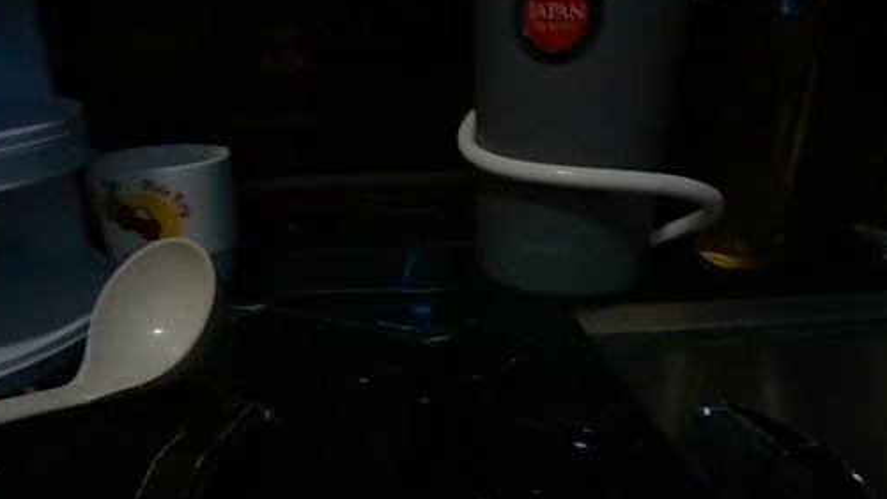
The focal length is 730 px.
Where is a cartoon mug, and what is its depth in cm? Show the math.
Pixel: (153, 191)
Edges: (98, 210), (234, 210)
Apparent size = 234 - 98 = 136 px
Actual size: about 7.9 cm
Depth = focal length * actual size / apparent size = 730 * 7.9 / 136 = 42.4 cm
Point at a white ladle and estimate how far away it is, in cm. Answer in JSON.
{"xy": [156, 301], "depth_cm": 34.0}
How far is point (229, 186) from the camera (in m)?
0.45
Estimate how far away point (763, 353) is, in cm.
43.6
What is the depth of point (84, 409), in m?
0.33
